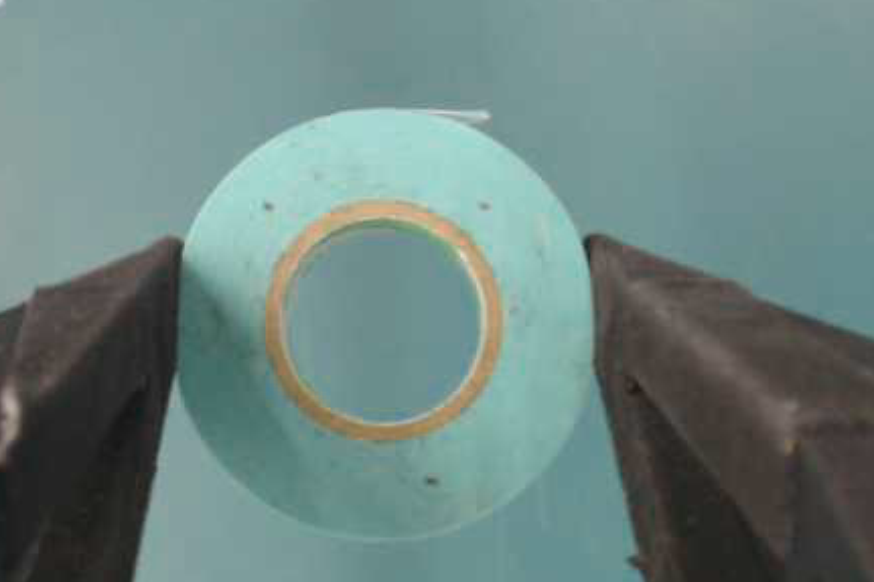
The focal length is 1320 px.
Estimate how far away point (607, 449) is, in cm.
27.4
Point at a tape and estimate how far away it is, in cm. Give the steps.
Pixel: (432, 471)
Edges: (385, 110), (385, 538)
Size in pixels = 538 - 110 = 428 px
True size ≈ 5.3 cm
Depth = focal length * true size / size in pixels = 1320 * 5.3 / 428 = 16.3 cm
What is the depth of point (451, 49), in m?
0.301
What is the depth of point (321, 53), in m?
0.303
